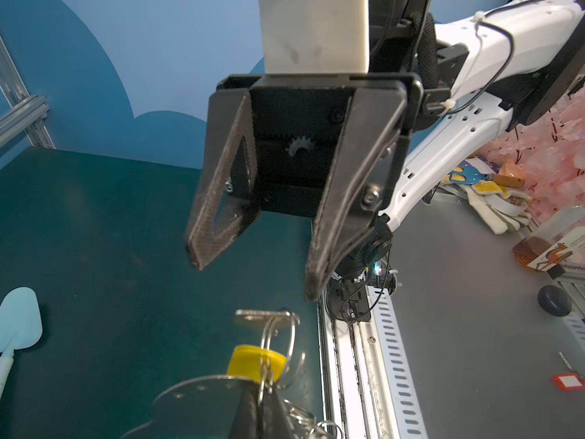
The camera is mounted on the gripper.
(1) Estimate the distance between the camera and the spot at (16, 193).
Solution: ~48 centimeters
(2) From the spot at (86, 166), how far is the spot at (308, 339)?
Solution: ~62 centimeters
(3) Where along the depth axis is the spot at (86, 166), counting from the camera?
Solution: ~58 centimeters
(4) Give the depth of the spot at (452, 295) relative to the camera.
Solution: ~55 centimeters
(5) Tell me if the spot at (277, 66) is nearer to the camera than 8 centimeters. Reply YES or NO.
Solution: NO
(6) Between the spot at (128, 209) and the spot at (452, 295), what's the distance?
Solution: ~68 centimeters
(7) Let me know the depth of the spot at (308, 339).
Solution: ~42 centimeters
